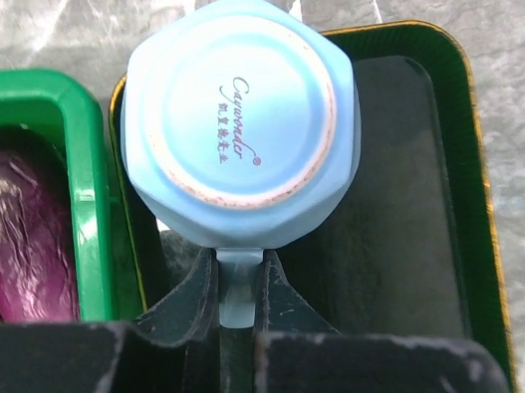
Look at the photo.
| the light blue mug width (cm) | 6.7 |
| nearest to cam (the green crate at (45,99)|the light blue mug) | light blue mug |
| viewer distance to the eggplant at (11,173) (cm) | 15.8 |
